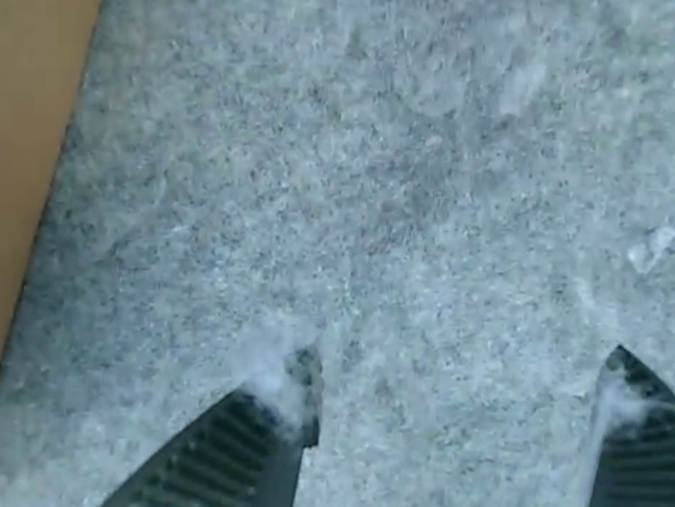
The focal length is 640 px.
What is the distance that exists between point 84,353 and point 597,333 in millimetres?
121

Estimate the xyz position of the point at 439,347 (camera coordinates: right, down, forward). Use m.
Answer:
(0.024, 0.022, 0.148)

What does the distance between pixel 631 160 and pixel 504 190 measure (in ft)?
0.091

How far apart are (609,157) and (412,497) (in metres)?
0.091

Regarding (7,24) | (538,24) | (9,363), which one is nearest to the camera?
(7,24)

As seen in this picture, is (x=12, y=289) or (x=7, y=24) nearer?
(x=7, y=24)

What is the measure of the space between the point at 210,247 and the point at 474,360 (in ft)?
0.221

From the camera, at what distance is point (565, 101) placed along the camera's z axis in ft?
0.455

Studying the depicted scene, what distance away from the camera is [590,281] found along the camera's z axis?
14.3 cm

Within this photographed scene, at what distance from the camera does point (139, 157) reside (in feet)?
0.490

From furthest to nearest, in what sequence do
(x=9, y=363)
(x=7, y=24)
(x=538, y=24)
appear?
1. (x=9, y=363)
2. (x=538, y=24)
3. (x=7, y=24)

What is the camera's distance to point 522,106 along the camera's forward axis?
14.0cm

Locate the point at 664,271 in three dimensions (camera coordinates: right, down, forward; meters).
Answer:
(0.073, 0.004, 0.141)

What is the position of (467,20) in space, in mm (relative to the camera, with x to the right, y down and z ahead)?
(28, -50, 139)

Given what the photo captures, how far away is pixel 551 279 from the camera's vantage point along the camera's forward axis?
0.470 ft

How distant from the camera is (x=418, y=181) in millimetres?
144

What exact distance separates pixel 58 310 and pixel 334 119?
80 millimetres

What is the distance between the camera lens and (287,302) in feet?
0.491

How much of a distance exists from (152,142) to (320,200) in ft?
0.135

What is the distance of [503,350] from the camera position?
14.6cm

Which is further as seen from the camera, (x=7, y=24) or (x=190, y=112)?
(x=190, y=112)

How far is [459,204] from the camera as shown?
0.470 ft

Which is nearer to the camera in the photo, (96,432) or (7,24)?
(7,24)
